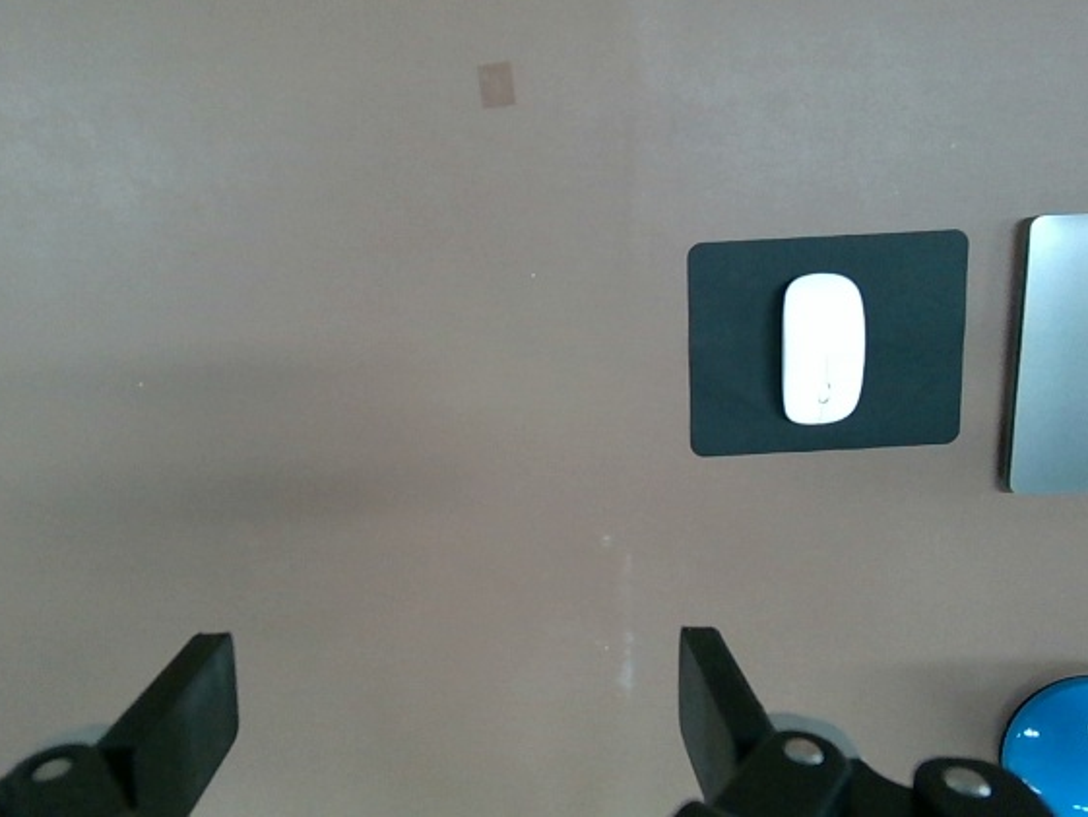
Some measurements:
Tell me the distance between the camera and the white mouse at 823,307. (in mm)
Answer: 548 millimetres
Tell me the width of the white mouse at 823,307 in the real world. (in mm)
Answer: 59 millimetres
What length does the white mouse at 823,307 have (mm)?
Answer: 113 millimetres
